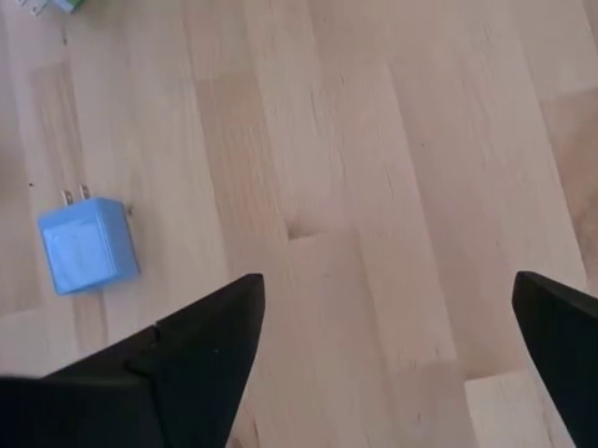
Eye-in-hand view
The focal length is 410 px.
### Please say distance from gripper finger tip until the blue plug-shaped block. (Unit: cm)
24.4 cm

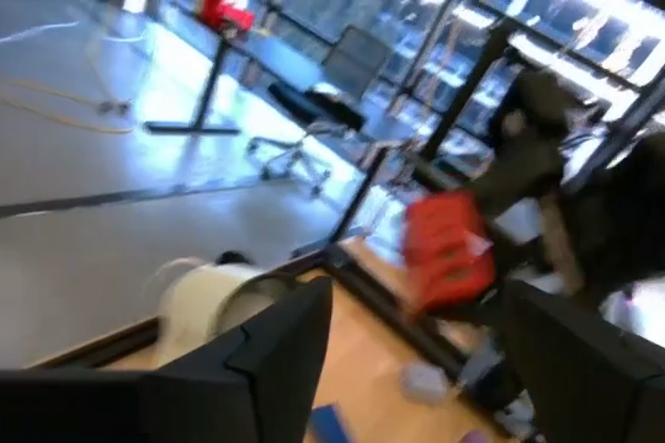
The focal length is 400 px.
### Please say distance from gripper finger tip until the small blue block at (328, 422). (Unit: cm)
40.4 cm

